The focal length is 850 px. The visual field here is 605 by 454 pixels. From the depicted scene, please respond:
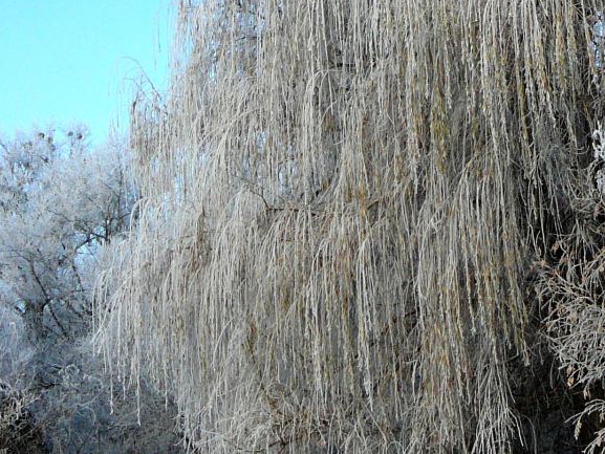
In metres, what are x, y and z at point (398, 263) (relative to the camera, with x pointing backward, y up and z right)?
(-6.41, -0.28, 0.73)

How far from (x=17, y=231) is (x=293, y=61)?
1642 cm

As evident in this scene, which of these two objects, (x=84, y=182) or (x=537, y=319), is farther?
(x=84, y=182)

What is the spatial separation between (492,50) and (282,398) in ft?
11.0

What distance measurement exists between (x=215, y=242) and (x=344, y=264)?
129cm

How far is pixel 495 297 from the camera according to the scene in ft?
19.4

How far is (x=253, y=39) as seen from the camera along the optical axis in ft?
25.4

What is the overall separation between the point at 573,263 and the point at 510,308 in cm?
56

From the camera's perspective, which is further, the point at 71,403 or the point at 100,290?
the point at 71,403

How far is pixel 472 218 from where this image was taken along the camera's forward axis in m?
5.98

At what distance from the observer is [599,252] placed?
19.6ft

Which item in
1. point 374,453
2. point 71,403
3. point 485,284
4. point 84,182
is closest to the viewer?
point 485,284

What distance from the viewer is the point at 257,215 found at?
7.02 meters

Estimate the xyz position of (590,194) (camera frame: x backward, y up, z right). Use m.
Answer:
(-5.87, 0.23, 2.01)

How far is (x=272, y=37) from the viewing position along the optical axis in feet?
23.4

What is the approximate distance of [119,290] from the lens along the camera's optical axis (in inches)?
308

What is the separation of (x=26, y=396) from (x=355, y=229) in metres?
8.40

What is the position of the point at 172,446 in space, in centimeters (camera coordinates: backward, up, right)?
(-1985, -514, -304)

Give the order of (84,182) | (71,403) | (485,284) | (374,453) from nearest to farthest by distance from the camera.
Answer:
(485,284) → (374,453) → (71,403) → (84,182)

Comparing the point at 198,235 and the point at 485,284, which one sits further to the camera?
the point at 198,235

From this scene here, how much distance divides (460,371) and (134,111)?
413 cm

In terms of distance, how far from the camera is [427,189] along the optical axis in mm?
6283

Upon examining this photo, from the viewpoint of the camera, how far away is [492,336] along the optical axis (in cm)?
591
